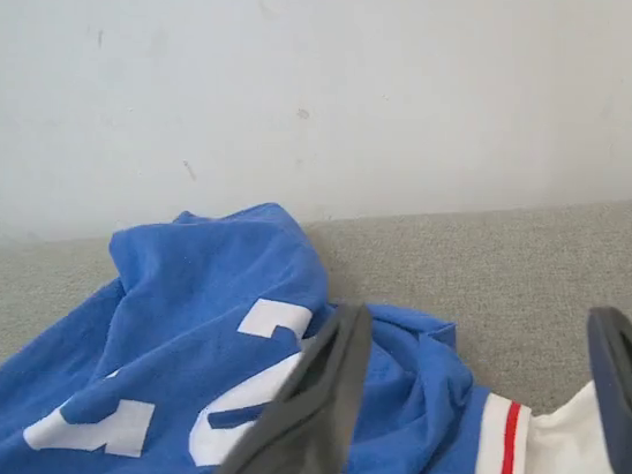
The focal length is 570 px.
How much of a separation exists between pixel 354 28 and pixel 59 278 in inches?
11.16

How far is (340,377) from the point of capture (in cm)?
9.5

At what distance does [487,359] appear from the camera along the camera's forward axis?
27.8 centimetres

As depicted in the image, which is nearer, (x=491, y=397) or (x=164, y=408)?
(x=491, y=397)

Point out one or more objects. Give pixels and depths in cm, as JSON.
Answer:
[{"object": "blue cloth", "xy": [92, 435], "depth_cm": 27.6}, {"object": "white wall", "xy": [483, 10], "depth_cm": 43.7}]

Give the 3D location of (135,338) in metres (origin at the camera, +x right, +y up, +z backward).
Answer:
(-0.089, -0.052, -0.327)

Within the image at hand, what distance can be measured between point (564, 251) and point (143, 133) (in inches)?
16.08

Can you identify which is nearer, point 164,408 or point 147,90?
point 164,408

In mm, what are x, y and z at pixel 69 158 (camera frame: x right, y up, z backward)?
(-228, 74, -630)

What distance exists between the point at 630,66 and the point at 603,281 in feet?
0.725

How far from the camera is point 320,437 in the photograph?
0.089 metres

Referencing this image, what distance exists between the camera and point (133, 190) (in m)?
0.636

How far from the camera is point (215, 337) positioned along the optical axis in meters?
0.287

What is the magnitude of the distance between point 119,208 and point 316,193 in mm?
206

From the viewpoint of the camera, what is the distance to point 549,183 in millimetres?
507

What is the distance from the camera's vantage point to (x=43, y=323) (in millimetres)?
401

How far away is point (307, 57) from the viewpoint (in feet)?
1.646

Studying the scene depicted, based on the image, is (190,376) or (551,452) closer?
(551,452)
